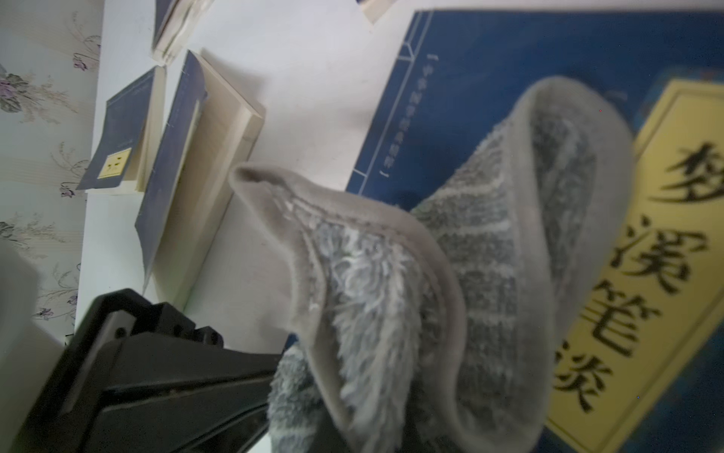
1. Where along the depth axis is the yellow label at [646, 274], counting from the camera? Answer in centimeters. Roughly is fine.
7 centimeters
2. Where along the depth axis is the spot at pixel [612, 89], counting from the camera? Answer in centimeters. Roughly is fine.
7 centimeters
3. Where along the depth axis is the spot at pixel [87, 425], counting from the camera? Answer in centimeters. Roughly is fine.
8 centimeters
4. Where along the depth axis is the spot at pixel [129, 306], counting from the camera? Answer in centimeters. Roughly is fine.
10 centimeters
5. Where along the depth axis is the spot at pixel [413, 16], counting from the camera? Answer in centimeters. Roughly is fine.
11 centimeters
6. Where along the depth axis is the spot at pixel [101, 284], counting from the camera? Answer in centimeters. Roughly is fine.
36 centimeters
